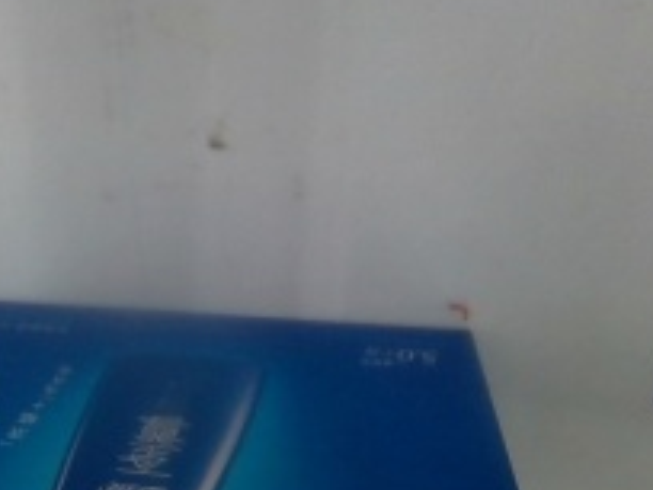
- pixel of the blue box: [244, 449]
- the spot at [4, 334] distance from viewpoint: 305 mm
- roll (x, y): Not in the image
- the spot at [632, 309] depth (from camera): 326 mm
